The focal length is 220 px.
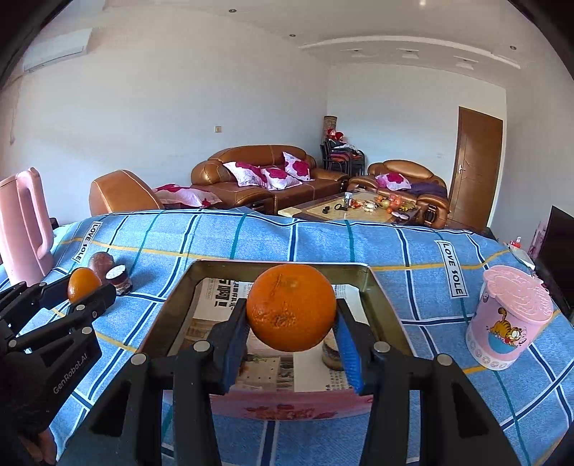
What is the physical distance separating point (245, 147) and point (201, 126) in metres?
0.648

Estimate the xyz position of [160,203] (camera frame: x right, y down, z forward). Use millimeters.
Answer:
(-664, -223, 982)

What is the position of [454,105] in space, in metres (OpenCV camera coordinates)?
(2.885, -2.483, 2.422)

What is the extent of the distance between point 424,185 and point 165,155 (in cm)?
343.9

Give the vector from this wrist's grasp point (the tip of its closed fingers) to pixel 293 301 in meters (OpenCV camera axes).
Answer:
(0.001, -0.012, -0.033)

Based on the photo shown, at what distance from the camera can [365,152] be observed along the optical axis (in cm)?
376.1

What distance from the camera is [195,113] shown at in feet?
6.700

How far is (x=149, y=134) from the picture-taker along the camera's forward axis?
173.4cm

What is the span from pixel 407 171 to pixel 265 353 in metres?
3.729

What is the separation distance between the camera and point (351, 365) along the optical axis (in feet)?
0.247

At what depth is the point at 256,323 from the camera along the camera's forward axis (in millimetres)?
96

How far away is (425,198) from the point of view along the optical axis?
100.66 inches

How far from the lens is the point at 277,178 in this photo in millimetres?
2401

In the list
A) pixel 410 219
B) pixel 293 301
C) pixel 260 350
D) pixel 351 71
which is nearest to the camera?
pixel 293 301

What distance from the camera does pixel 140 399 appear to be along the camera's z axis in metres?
0.043

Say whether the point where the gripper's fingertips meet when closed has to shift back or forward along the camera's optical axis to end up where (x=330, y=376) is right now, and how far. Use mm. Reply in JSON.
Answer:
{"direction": "forward", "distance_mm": 32}

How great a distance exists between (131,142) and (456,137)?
4.683 m

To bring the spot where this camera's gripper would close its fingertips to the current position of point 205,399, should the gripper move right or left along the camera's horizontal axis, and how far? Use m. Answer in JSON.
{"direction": "left", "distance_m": 0.027}

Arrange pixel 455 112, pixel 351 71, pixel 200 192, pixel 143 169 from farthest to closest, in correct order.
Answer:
1. pixel 351 71
2. pixel 455 112
3. pixel 143 169
4. pixel 200 192

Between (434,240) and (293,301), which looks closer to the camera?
(293,301)

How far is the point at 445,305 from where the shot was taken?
22.8cm

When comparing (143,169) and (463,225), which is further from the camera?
(463,225)

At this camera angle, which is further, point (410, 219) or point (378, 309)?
point (410, 219)

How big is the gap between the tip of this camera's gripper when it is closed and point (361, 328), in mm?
53

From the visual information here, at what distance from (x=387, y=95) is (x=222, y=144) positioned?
3.141m

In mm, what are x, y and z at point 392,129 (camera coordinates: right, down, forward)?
(1889, -2158, 3304)

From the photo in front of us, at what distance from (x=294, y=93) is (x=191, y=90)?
6.207 feet
